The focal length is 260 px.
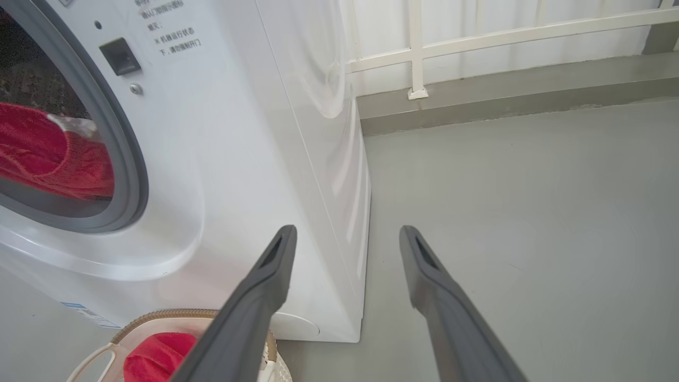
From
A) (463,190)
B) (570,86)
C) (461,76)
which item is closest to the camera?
(463,190)

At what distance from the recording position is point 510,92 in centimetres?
92.0

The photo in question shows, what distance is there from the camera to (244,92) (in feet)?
0.574

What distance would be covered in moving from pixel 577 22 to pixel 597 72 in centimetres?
19.1

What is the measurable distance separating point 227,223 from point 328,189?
0.120 metres

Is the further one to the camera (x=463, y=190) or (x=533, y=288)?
(x=463, y=190)

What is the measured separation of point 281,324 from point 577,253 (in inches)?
22.00

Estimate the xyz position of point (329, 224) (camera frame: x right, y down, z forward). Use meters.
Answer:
(-0.012, 0.043, 0.314)

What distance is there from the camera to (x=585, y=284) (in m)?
0.435

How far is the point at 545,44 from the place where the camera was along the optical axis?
3.288 feet

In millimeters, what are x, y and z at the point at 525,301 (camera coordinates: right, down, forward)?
(322, 195, 440)

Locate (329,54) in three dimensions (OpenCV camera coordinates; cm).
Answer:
(-1.5, -19.5, 37.7)

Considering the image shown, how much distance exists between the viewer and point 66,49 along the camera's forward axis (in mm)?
185

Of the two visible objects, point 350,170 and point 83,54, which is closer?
point 83,54

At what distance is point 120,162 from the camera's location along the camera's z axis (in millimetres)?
250

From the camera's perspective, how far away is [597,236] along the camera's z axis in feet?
1.631

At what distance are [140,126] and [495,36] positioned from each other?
1130mm

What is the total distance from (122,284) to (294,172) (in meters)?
0.379

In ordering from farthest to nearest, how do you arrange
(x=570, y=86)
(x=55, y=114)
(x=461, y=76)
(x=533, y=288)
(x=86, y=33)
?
(x=461, y=76), (x=570, y=86), (x=533, y=288), (x=55, y=114), (x=86, y=33)

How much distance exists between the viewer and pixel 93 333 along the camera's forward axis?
1.917 feet

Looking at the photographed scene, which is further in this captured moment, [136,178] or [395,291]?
[395,291]

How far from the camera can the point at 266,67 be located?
0.630ft

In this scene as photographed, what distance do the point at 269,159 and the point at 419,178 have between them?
632 mm
